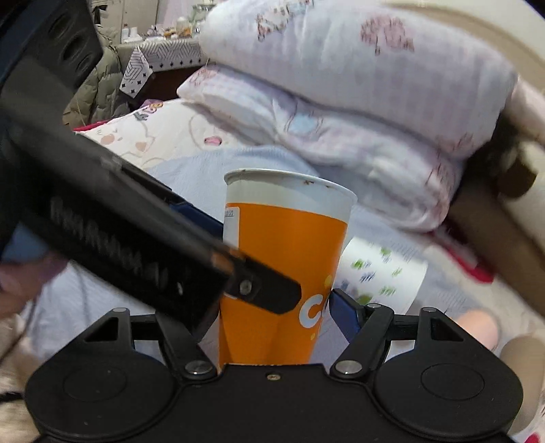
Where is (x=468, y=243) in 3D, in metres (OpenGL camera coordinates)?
(0.382, -0.013, -0.387)

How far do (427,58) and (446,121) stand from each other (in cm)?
9.2

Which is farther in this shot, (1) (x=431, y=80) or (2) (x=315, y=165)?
(2) (x=315, y=165)

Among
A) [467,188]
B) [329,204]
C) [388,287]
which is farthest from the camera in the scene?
[467,188]

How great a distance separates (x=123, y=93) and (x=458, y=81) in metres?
1.173

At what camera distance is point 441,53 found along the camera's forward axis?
0.208m

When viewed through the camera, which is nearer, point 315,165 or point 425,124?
point 425,124

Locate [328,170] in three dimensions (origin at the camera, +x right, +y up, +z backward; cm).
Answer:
(9.3, 11.2, -41.0)

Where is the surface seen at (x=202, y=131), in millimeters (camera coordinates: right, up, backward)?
(-152, 228, -500)

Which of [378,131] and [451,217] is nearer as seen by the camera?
[378,131]

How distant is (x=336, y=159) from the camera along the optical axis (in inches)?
14.96

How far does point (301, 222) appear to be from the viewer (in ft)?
0.397

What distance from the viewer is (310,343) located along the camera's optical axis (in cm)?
12.5

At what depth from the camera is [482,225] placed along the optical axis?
0.344 m

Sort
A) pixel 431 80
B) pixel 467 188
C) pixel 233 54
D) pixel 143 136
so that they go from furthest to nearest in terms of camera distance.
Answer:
1. pixel 143 136
2. pixel 233 54
3. pixel 467 188
4. pixel 431 80

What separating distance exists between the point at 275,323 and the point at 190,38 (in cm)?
133.7

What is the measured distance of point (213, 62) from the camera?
492mm

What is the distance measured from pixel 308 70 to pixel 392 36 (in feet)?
0.498

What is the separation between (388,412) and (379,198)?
37.5cm

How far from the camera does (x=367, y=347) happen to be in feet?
0.210

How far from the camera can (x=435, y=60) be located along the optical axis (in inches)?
8.55

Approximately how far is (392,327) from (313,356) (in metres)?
0.139

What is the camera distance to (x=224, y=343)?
122 mm
